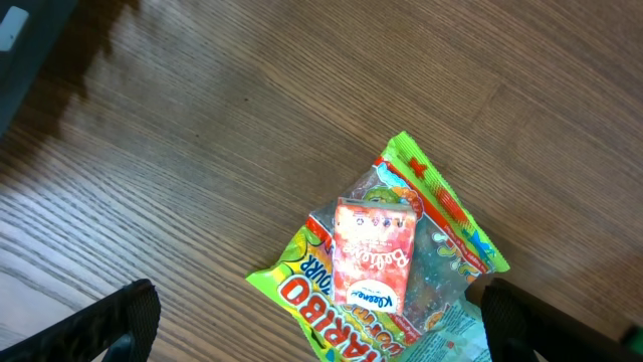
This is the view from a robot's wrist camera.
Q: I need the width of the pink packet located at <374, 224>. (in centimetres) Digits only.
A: 5.0
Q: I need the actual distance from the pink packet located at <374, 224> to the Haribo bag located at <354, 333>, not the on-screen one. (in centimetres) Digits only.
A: 9.8
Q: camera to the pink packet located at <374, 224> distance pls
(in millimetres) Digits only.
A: 207
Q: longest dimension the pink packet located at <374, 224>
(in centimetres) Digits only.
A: 7.2
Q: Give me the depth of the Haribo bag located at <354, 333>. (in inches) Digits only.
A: 9.8
